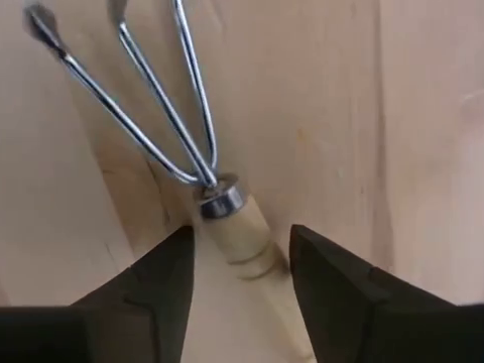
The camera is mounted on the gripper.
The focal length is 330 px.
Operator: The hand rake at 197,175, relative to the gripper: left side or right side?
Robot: Left, as far as I can tell.
